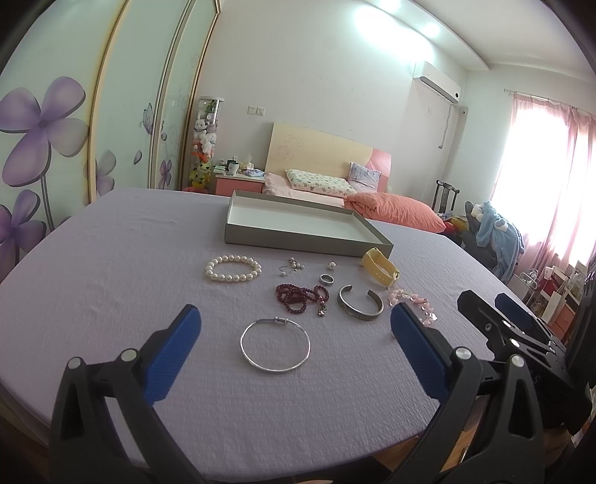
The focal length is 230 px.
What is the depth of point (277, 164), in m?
2.317
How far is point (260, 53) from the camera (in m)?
1.759
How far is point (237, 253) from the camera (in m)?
0.351
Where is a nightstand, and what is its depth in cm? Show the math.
Position in the image: (226, 184)
Endpoints: (215, 185), (263, 184)
Size in the image = √((263 - 215)² + (185 - 184)²) = 48 px
Real size ≈ 45.6 cm
Depth = focal length · real size / size in the image = 230 · 45.6 / 48 = 218.5 cm
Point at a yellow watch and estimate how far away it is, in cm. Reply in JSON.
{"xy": [390, 271], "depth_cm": 39.2}
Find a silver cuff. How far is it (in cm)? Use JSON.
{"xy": [350, 309], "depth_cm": 28.3}
